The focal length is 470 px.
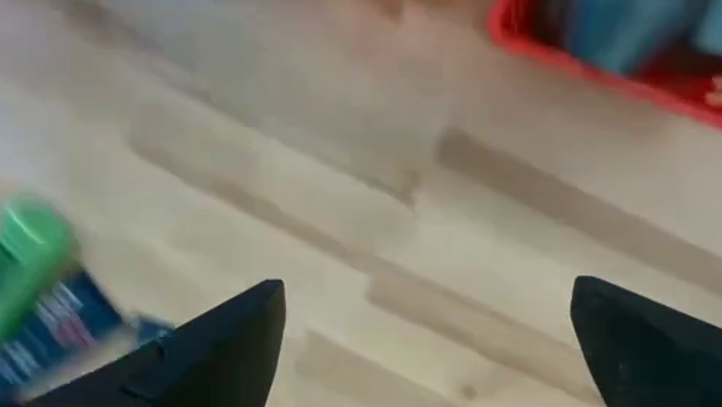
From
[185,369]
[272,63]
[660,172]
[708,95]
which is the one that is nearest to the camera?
[185,369]

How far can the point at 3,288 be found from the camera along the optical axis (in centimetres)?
27.4

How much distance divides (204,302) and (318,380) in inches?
3.11

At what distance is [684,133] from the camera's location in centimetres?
21.5

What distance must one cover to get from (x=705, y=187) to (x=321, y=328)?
208mm

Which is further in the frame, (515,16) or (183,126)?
(183,126)

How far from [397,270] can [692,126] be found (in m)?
0.16

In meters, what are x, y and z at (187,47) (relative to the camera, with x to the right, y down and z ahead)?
(-0.092, -0.083, 0.264)

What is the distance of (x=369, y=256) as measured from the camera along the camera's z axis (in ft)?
0.83

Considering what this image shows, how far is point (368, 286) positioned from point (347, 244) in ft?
0.08

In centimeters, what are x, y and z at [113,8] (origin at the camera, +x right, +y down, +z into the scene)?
(-13.3, -10.5, 27.1)

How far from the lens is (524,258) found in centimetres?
23.7

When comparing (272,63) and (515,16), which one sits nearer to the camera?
(515,16)

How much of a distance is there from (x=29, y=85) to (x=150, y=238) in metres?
0.11

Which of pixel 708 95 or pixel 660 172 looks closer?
pixel 708 95

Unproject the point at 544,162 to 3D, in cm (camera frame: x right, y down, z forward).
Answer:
(9.1, -2.0, 23.0)

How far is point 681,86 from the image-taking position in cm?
18.8

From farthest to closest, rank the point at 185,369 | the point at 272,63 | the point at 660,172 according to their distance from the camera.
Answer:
the point at 272,63 → the point at 660,172 → the point at 185,369

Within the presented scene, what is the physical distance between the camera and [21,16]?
0.930 feet

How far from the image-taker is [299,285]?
0.26 metres

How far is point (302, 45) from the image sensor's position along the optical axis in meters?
0.25

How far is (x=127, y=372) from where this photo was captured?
0.07m

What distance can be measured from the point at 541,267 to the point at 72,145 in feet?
0.89
